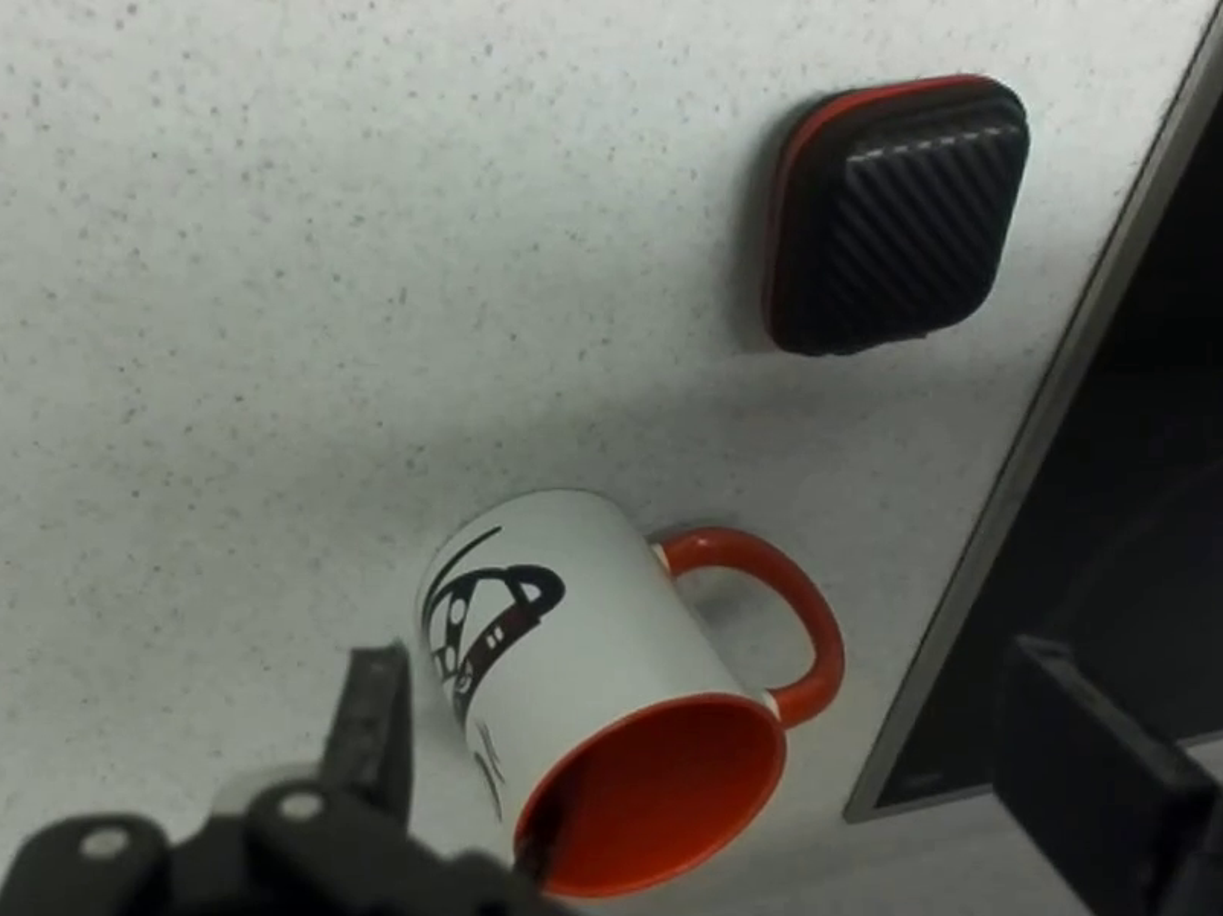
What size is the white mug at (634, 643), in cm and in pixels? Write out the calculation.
True size ≈ 11.9 cm
Opposite edges: (569, 490), (721, 848)
Size in the image = √((721 − 569)² + (848 − 490)²) = 389 px
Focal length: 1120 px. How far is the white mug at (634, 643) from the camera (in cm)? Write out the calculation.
Distance = focal length × true size / size in the image = 1120 × 11.9 / 389 = 34.3 cm
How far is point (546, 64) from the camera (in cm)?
27.3
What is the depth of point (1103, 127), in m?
0.341
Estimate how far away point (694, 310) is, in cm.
33.3
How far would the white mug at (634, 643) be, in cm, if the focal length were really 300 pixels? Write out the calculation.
Distance = focal length × true size / size in the image = 300 × 11.9 / 389 = 9.2 cm
